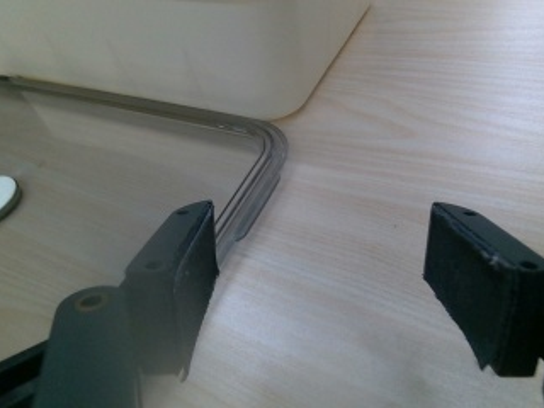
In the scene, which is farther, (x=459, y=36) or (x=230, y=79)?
(x=459, y=36)

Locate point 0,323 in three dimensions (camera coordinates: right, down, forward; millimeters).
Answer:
(-117, 52, 164)

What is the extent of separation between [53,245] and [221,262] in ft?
0.295

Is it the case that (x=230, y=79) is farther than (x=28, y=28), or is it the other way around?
(x=28, y=28)

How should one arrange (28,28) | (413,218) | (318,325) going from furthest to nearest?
1. (28,28)
2. (413,218)
3. (318,325)

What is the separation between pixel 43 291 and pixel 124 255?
0.038m

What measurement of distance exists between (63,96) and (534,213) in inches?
12.17

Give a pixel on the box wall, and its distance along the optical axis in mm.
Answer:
[186, 51], 201 mm

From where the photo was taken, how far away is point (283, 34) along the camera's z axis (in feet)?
0.587

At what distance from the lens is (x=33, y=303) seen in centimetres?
16.8

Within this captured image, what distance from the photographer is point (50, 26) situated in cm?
23.6

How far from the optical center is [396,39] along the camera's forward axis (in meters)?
0.258

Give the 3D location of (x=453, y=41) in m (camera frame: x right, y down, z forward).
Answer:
(0.124, -0.111, 0.246)

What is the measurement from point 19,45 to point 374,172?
0.265m

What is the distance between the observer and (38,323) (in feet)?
0.526

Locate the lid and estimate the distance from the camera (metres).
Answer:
[101, 170], 0.219 metres

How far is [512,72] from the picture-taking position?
21.5 cm

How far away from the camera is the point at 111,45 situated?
0.224m

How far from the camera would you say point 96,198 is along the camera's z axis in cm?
20.5
